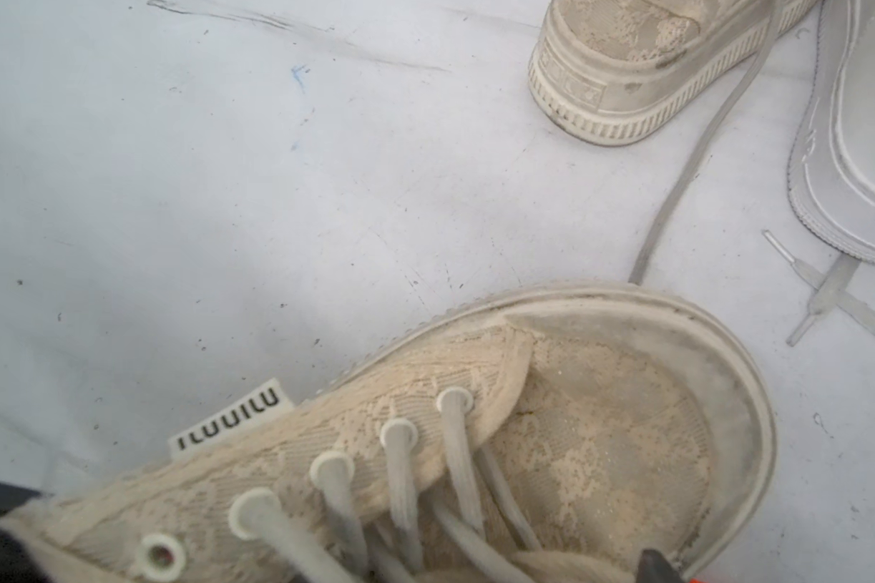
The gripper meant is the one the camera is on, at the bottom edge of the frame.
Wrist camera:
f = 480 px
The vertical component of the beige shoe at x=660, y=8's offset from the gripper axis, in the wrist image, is 10 cm up.
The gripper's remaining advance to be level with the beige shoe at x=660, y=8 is 18 cm.
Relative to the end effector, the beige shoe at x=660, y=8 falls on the right.
